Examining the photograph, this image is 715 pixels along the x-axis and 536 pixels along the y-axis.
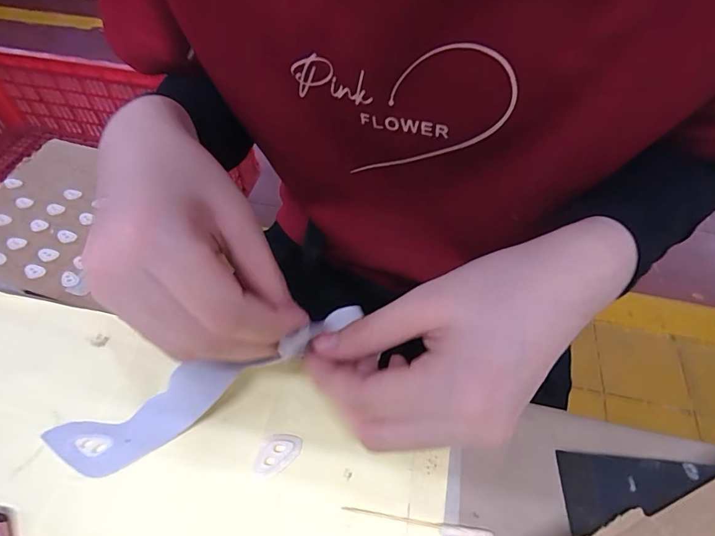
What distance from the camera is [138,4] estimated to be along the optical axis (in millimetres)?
289

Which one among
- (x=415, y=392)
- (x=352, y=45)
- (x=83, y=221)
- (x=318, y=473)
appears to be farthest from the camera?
(x=83, y=221)

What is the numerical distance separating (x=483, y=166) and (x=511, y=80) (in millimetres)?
61

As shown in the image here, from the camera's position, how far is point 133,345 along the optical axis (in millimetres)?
245

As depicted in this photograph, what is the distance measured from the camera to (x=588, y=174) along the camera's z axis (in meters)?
0.245

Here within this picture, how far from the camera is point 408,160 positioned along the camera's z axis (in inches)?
11.47

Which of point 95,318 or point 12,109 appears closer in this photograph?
point 95,318

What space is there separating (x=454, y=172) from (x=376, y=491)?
19.4 cm

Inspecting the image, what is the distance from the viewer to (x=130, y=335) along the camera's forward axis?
9.73 inches

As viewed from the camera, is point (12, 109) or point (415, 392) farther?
point (12, 109)

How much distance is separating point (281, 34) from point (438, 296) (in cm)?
17.6

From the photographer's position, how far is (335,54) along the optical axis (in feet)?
0.801

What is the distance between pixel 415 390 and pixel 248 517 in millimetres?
107

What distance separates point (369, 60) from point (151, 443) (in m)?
0.230

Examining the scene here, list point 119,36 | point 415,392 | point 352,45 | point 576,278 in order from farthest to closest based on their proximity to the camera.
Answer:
point 119,36
point 352,45
point 576,278
point 415,392

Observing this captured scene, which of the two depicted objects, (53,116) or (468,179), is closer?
(468,179)

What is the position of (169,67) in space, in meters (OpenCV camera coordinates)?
(-0.142, -0.153, 0.325)

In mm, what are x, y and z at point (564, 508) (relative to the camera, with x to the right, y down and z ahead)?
(98, 113, 206)

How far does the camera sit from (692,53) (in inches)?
7.22

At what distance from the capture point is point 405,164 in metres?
0.295

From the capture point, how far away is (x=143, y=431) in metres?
0.218

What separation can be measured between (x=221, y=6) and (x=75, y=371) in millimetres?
219

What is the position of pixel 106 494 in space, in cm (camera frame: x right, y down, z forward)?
(-11.8, 10.6, 20.5)
